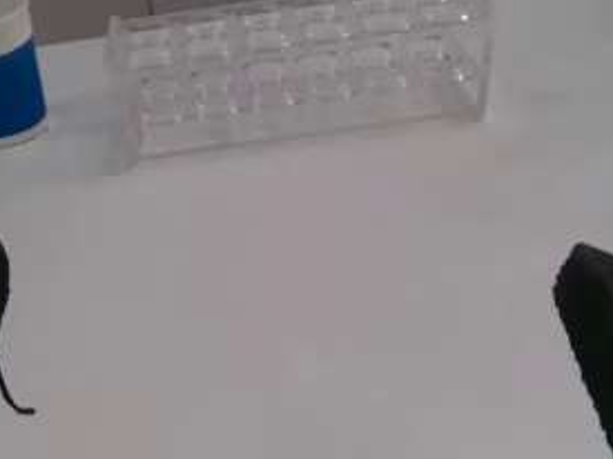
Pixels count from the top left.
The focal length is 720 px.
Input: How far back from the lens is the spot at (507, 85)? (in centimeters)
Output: 52.5cm
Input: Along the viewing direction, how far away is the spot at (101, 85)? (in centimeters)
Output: 57.7cm
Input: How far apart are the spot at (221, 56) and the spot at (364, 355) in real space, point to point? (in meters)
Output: 0.222m
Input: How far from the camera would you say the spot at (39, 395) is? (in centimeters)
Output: 31.9cm
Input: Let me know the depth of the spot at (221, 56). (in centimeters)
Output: 45.7cm
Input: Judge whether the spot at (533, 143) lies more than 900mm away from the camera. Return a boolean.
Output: false
